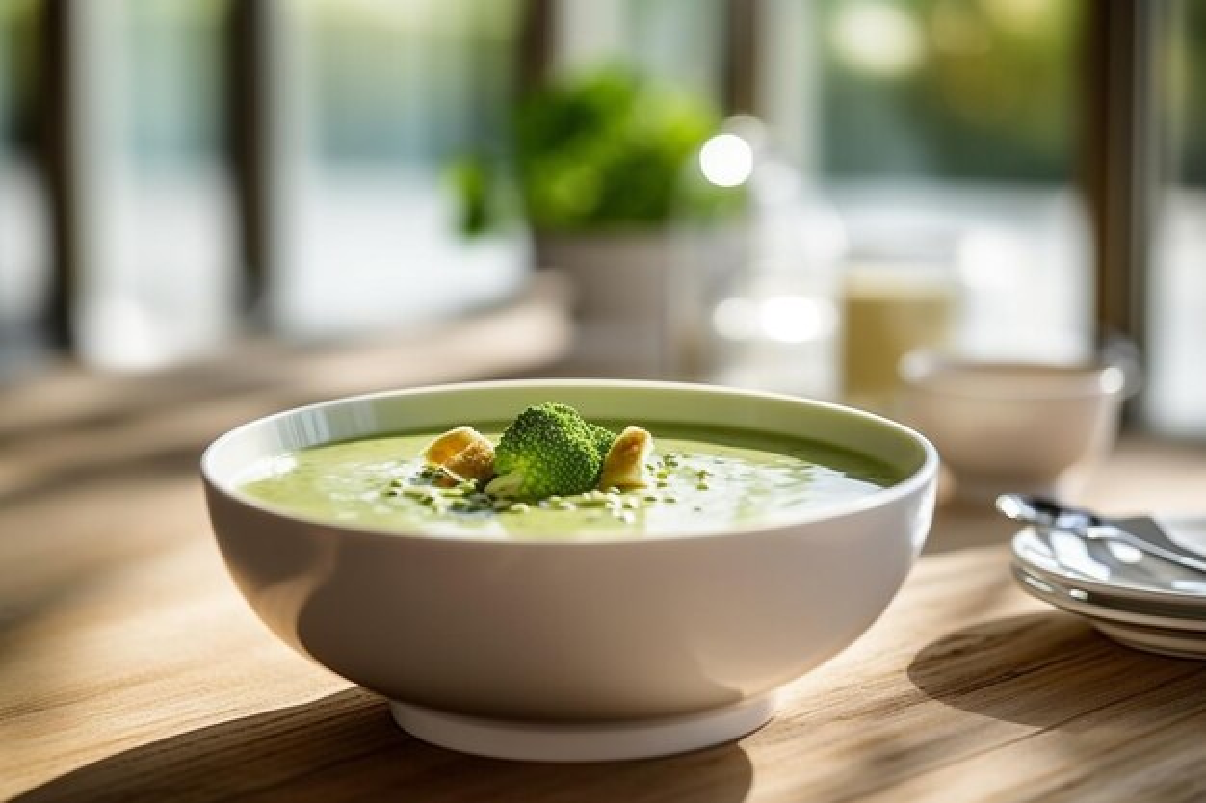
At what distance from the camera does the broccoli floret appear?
0.60 m
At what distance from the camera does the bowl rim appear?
0.55 m
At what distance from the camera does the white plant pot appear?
1.33 m
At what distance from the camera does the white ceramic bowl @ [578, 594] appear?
0.55 m
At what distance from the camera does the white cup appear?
0.90 m
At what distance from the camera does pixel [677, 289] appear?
1.29 m
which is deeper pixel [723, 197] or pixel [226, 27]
Pixel [226, 27]
